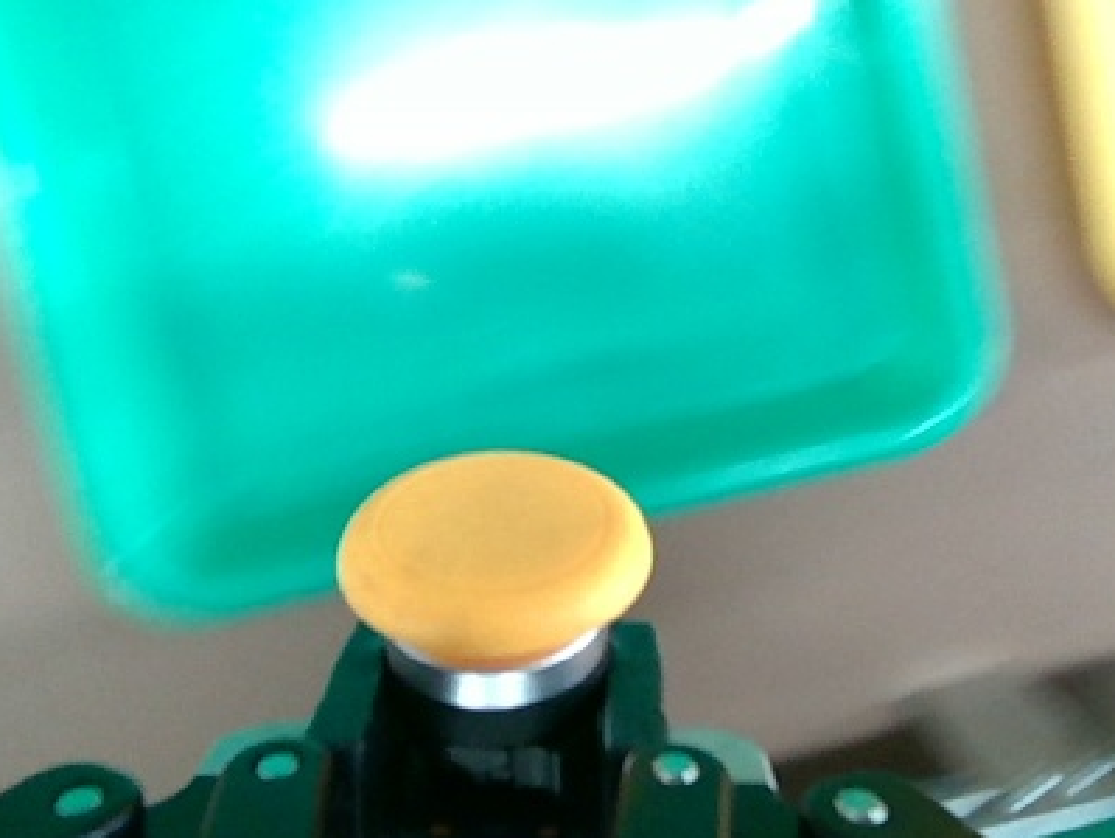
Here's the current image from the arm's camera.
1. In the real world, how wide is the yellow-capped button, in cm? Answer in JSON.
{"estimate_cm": 3.9}
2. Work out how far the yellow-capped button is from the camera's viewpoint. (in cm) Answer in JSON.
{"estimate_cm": 13.1}
